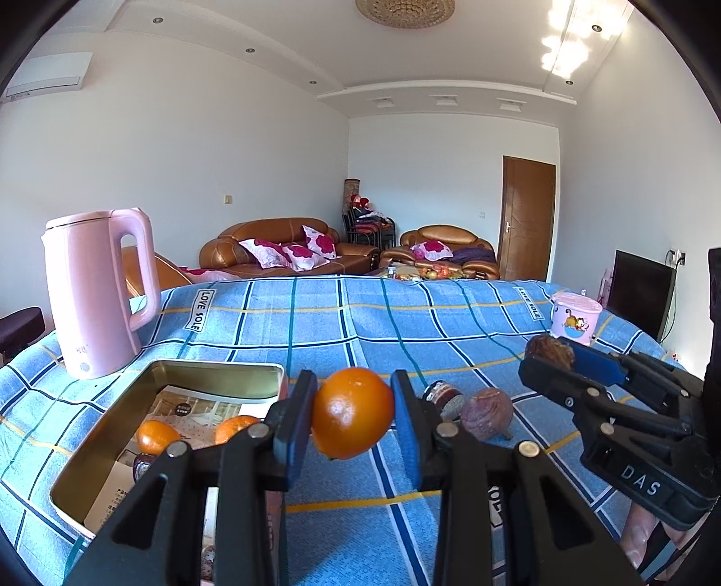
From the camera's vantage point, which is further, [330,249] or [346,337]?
[330,249]

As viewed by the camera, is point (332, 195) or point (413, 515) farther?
point (332, 195)

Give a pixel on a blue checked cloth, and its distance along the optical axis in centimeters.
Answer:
[361, 325], 40.8 centimeters

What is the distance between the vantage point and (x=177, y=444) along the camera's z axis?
0.213 ft

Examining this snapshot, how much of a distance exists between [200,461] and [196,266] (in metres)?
2.66

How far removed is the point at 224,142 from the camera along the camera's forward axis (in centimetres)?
220.1

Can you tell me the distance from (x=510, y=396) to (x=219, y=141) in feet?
9.78

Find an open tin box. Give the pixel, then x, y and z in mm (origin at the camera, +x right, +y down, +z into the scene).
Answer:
[148, 374], at (-205, 66, 217)

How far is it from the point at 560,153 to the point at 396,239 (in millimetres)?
3180

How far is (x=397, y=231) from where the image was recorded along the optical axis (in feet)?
14.08

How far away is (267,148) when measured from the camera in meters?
2.74

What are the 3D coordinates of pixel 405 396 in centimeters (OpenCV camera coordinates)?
(2.0, 3.3, 9.8)

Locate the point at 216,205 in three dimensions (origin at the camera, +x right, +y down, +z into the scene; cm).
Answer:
(-134.2, -100.9, 234.2)

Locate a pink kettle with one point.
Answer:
(97, 293)

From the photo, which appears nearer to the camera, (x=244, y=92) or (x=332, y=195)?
(x=244, y=92)

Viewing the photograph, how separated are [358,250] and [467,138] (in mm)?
2577

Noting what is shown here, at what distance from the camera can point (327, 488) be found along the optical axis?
0.549 feet

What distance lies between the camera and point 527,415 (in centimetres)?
23.1

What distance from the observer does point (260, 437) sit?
0.245 feet

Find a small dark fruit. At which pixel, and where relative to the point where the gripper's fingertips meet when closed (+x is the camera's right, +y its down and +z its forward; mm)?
(444, 396), offset (84, 46, 103)

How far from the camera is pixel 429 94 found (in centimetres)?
290.7
